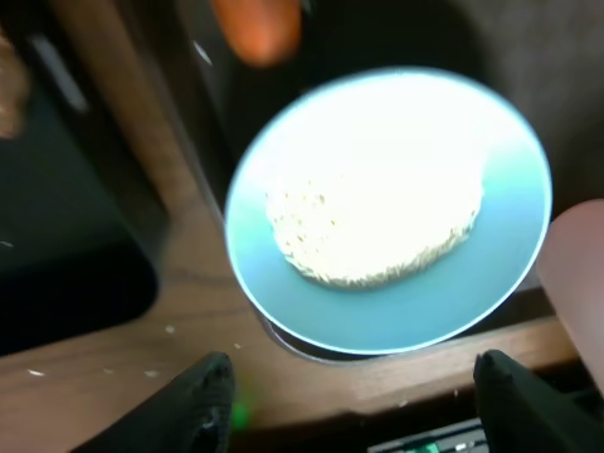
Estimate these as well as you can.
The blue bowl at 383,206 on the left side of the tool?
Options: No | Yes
No
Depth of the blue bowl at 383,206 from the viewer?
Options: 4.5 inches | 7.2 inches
7.2 inches
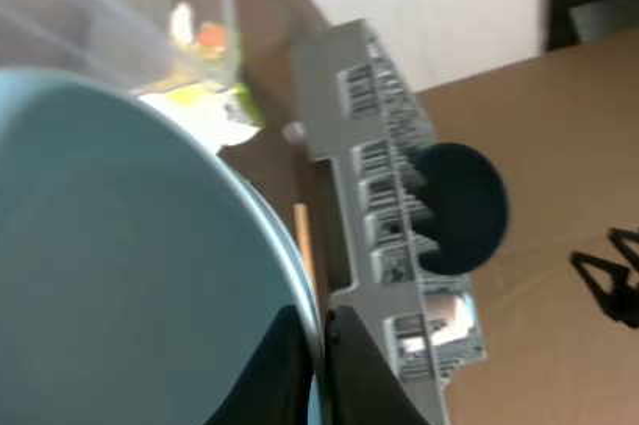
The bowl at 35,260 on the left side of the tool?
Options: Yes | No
Yes
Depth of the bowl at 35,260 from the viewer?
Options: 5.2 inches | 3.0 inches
5.2 inches
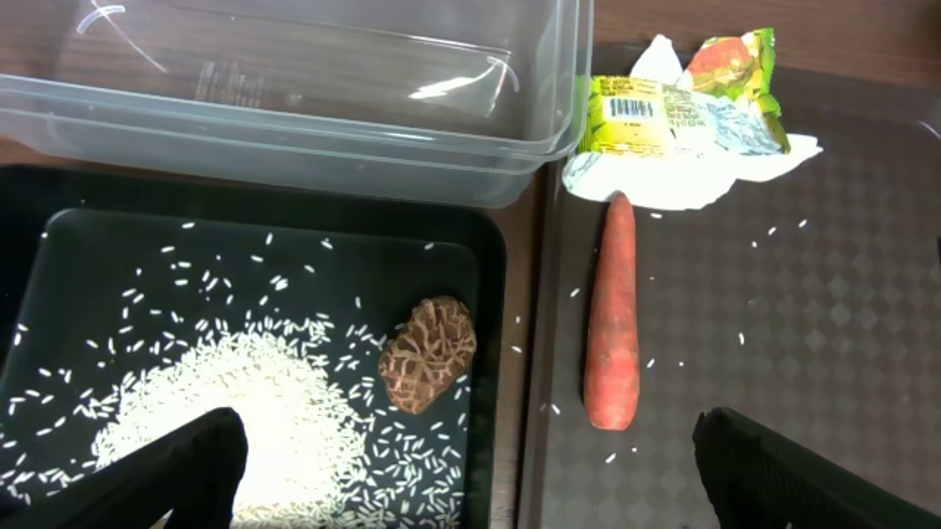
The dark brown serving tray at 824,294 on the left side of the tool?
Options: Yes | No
No
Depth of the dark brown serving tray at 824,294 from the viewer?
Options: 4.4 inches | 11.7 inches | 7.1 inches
11.7 inches
